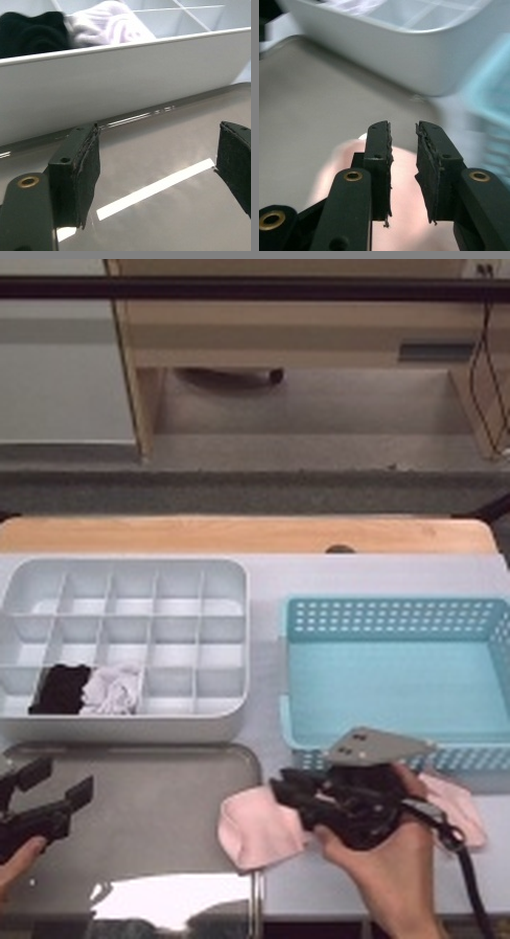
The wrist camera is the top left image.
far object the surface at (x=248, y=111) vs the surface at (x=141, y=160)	surface at (x=248, y=111)
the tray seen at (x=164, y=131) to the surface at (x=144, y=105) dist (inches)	1.1
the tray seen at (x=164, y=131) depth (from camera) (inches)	7.7
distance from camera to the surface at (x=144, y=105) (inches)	7.8
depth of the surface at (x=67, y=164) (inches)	2.7
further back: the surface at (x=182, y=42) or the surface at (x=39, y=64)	surface at (x=182, y=42)
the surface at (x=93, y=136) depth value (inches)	3.6
